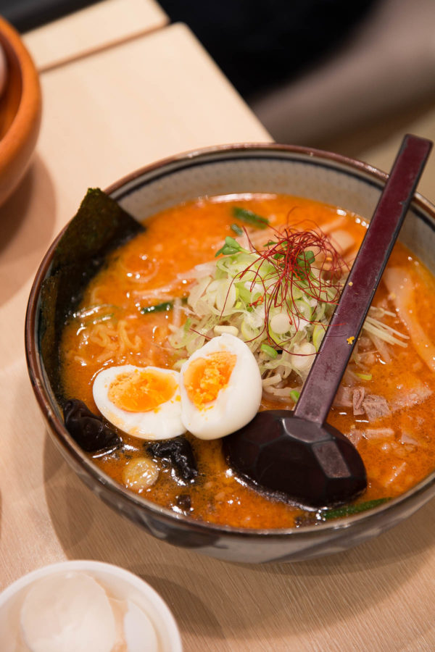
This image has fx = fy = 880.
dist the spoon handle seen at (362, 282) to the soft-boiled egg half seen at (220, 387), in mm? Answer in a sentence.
The straight-line distance between the spoon handle seen at (362, 282) and the soft-boiled egg half seen at (220, 387) is 85 mm.
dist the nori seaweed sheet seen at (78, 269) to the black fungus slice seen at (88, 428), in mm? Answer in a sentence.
The straight-line distance between the nori seaweed sheet seen at (78, 269) and the black fungus slice seen at (88, 428) is 100 mm.
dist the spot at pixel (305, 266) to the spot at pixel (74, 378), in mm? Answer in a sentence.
The straight-line distance between the spot at pixel (305, 266) and the spot at pixel (74, 378) is 129 mm.
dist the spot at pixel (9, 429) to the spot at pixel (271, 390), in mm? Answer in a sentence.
The straight-line distance between the spot at pixel (9, 429) and the spot at pixel (271, 390) is 130 mm.
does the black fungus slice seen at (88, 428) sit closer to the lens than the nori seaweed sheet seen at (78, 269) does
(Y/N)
Y
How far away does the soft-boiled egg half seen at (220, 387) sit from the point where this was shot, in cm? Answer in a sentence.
The soft-boiled egg half seen at (220, 387) lies at roughly 40.5 cm from the camera.
